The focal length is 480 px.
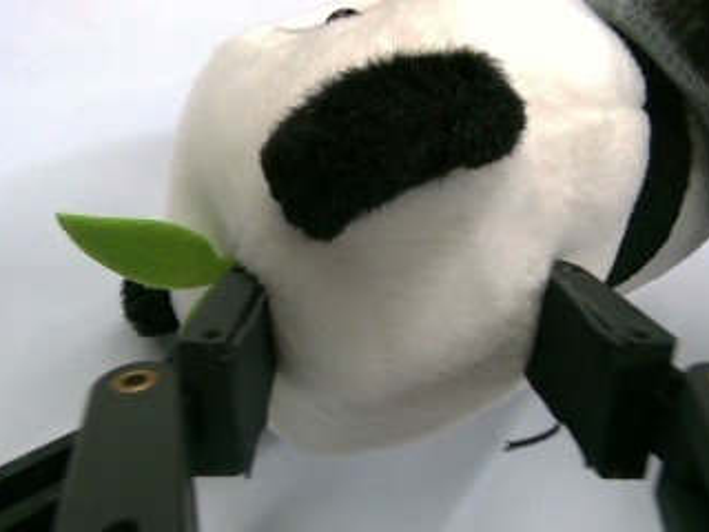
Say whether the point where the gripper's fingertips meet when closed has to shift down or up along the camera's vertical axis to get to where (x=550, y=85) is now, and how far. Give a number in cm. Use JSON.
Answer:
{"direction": "up", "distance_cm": 4.6}

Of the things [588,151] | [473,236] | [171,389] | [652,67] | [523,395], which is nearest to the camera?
[171,389]

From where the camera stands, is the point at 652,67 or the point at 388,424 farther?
the point at 652,67

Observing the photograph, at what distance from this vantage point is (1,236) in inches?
6.46

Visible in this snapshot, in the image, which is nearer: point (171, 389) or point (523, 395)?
point (171, 389)

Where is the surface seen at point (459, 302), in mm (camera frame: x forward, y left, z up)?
(82, -18, -6)

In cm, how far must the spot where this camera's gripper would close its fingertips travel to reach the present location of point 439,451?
9.5

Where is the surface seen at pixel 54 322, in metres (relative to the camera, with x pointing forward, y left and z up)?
(0.154, 0.096, -0.018)

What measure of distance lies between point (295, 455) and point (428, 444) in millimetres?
53

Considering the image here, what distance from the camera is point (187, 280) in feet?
0.33

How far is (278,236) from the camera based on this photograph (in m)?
0.08

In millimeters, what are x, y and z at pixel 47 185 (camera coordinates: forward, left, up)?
(183, 117, 31)

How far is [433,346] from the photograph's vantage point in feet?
0.27

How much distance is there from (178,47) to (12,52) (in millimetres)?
80

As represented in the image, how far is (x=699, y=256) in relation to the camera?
0.37 meters

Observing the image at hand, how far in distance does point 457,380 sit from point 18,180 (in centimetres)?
17.9

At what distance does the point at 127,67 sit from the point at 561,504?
0.28m

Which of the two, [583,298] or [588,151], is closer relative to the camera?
[583,298]

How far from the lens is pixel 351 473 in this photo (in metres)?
0.16

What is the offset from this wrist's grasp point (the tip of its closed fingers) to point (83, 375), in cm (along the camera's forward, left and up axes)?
(3.5, 9.4, -2.6)

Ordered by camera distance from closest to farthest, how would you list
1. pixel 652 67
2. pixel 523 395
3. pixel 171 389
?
pixel 171 389, pixel 652 67, pixel 523 395

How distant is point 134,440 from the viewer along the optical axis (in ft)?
0.17

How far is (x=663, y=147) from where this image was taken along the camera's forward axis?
0.458 feet

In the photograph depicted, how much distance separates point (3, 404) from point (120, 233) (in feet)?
0.27

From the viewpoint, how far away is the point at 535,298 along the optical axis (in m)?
0.09

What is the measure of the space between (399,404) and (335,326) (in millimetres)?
19

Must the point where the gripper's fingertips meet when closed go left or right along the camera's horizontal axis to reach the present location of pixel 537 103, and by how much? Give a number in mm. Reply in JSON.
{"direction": "right", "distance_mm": 27}
